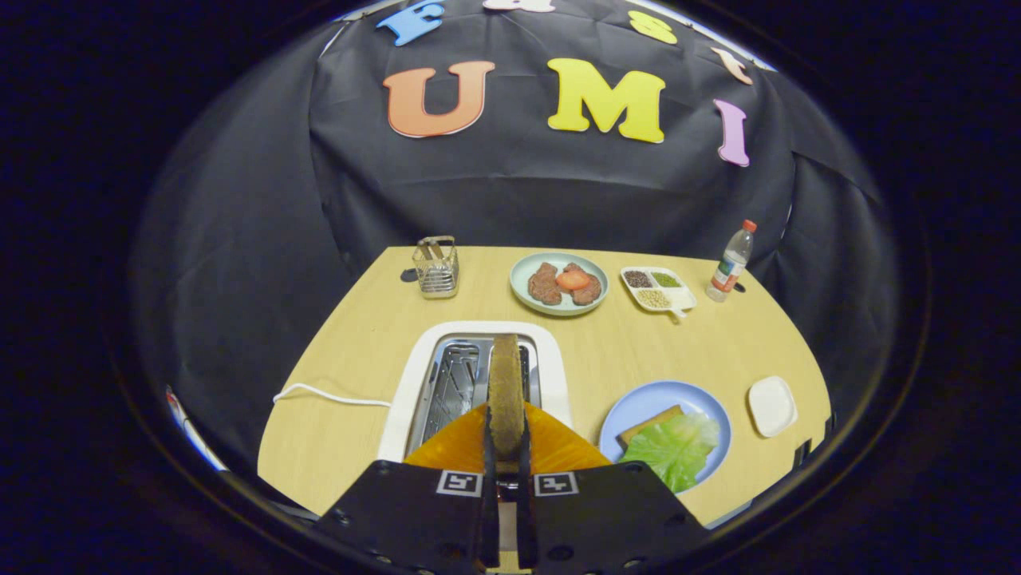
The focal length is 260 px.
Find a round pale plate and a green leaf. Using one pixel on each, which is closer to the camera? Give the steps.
Round pale plate: at (558, 258), depth ~ 58.7 cm
Green leaf: at (675, 444), depth ~ 21.8 cm
Compare the depths: 21.8 < 58.7
Answer: green leaf
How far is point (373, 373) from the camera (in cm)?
32.7
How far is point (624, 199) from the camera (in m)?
0.681
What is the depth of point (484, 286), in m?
0.533
